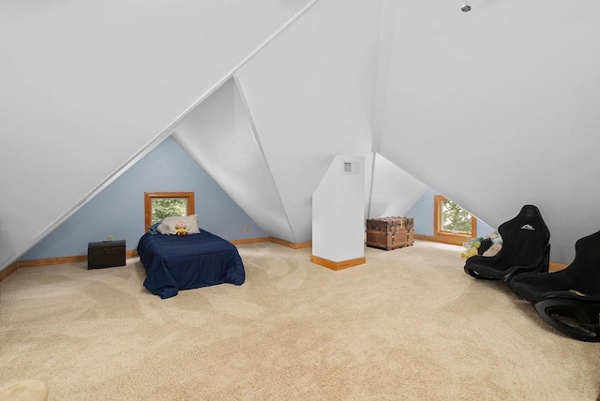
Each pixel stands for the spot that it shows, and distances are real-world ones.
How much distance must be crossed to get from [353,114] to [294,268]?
2546 mm

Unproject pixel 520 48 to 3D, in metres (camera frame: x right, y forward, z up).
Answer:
(2.00, 2.78, 1.38)

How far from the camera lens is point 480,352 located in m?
2.36

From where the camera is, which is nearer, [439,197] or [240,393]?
[240,393]

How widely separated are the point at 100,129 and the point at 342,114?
3005 millimetres

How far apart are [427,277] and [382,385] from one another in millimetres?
2738

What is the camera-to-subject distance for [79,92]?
8.21 feet

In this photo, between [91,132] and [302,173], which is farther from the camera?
[302,173]

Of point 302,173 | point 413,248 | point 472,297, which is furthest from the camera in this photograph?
point 413,248

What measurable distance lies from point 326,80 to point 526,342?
11.0ft

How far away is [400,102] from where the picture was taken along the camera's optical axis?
4.17 metres

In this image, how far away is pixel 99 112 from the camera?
2691mm

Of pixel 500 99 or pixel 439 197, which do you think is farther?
pixel 439 197

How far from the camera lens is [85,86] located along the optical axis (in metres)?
2.49

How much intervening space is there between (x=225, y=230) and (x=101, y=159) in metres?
3.92

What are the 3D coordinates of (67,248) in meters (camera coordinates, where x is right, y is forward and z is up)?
(-4.05, 5.35, -0.84)

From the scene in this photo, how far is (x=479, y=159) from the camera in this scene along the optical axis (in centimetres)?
397

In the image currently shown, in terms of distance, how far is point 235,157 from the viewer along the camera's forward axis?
513 centimetres

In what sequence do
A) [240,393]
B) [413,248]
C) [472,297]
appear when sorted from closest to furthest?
[240,393] → [472,297] → [413,248]

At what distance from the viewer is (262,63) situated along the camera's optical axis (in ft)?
10.9

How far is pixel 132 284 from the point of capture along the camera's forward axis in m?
4.11

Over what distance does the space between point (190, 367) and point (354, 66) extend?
12.0 ft

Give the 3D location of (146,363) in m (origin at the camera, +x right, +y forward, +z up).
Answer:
(-1.11, 2.22, -1.18)
